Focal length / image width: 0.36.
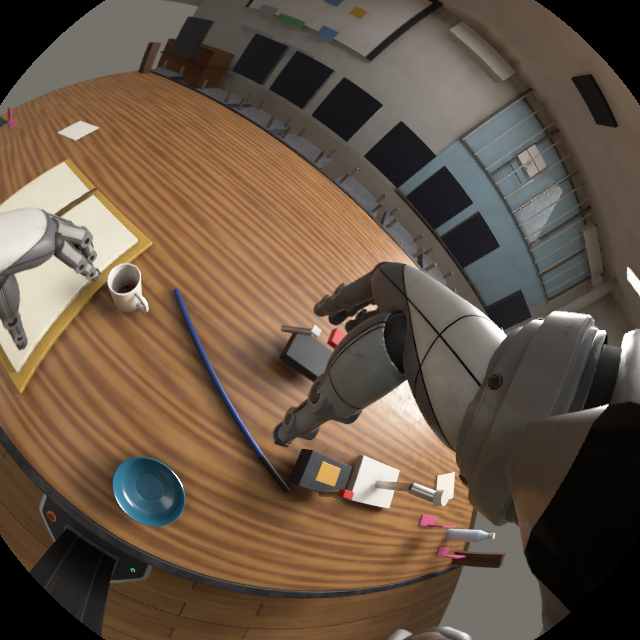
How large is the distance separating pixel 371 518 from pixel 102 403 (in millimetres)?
777

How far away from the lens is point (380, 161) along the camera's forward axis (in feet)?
6.127

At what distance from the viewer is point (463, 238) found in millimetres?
2092

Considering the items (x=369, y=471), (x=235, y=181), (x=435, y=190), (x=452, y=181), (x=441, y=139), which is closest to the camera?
(x=369, y=471)

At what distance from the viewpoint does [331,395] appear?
102mm

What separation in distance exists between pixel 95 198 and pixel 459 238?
2.826 metres

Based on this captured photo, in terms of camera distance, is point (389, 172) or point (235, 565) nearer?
point (235, 565)

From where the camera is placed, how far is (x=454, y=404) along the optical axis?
0.052 metres

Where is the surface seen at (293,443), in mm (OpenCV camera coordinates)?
(-65, 302, 511)

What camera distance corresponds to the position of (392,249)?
128.4 centimetres

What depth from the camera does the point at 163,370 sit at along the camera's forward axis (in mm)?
404

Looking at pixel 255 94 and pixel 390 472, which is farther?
pixel 255 94

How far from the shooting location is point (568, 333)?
0.029m

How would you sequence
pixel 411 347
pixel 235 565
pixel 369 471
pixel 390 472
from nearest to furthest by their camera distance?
pixel 411 347
pixel 235 565
pixel 369 471
pixel 390 472

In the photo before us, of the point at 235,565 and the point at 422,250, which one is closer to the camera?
the point at 235,565

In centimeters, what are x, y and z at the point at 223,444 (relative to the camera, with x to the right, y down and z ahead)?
(-20.6, 26.6, 41.8)

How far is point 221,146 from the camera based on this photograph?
783 mm

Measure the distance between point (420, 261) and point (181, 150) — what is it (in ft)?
7.544

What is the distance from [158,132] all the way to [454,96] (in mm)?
3120

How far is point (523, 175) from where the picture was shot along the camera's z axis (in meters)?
1.770

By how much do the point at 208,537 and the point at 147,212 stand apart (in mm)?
834

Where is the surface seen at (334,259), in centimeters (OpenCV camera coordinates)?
(5.7, -23.9, 89.4)

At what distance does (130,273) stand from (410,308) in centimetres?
53.8
